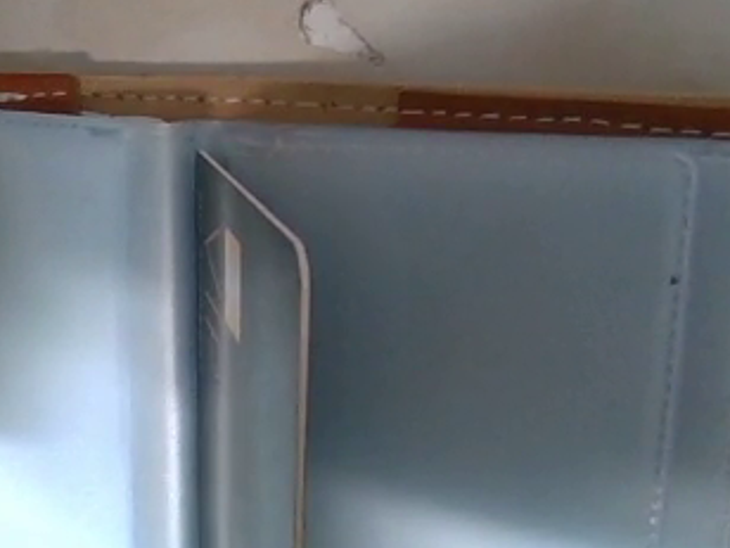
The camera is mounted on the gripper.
Q1. From this vantage point, how far off is the spot at pixel [84, 55]? Answer in a sentence.
A1. The spot at pixel [84, 55] sits 0.126 metres from the camera.

Q2. Camera-to-spot at pixel [278, 17] range? Answer in a sentence.
A2. Measured from the camera, the spot at pixel [278, 17] is 0.120 metres away.

Q3. Length of the straight line joining the spot at pixel [152, 297] and the spot at pixel [536, 72]? Answer in a sentence.
A3. A string stretched from the spot at pixel [152, 297] to the spot at pixel [536, 72] would measure 0.057 metres.

Q4. Distance of the thin pale grey credit card near [254, 413] from the lens? Answer in a sentence.
A4. The camera sees the thin pale grey credit card near [254, 413] at a depth of 0.115 metres.

Q5. please estimate depth for the spot at pixel [152, 297]
Answer in a sentence.
A5. The estimated depth of the spot at pixel [152, 297] from the camera is 0.126 metres.

Q6. how far away is the spot at pixel [306, 72] from the camera in this shot
Answer in a sentence.
A6. The distance between the camera and the spot at pixel [306, 72] comes out to 0.121 metres.

Q7. Estimate the true distance between the thin pale grey credit card near [254, 413] and the spot at pixel [278, 17]. Answer in a sentence.
A7. The straight-line distance between the thin pale grey credit card near [254, 413] and the spot at pixel [278, 17] is 0.051 metres.

